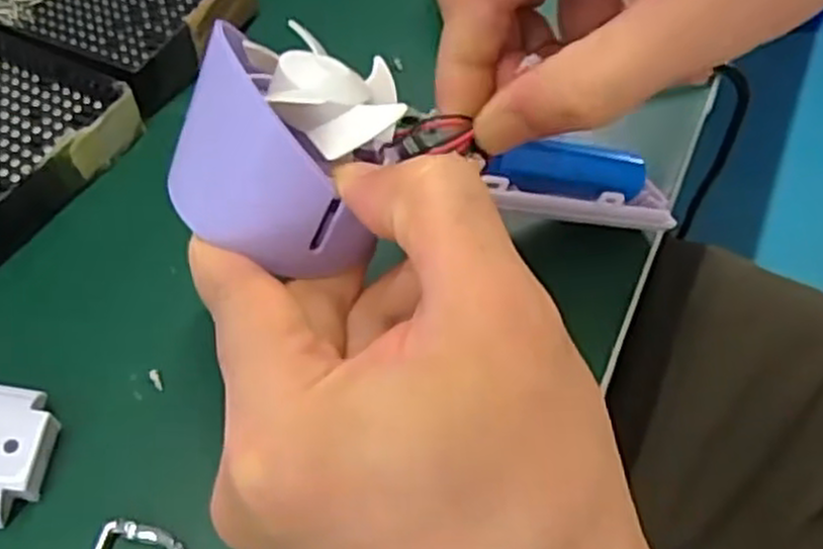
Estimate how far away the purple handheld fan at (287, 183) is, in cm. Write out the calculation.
Opposite edges: (206, 44), (671, 225)
Real size ≈ 15.5 cm
Apparent size = sqrt((671 - 206)^2 + (225 - 44)^2) = 499 px
Focal length ≈ 790 px
Distance = focal length * real size / apparent size = 790 * 15.5 / 499 = 24.5 cm
